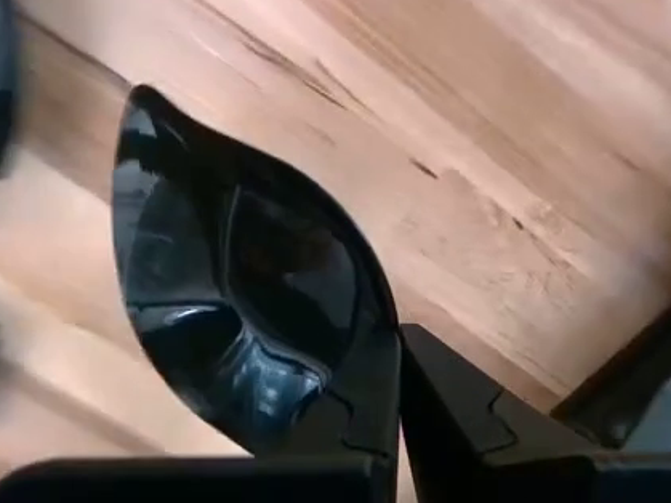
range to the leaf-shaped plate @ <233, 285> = 13.1 cm
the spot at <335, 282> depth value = 12.0 cm
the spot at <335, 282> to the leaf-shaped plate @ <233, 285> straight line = 2.8 cm
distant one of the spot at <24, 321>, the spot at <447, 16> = The spot at <24, 321>
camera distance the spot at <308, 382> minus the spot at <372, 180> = -5.9 cm
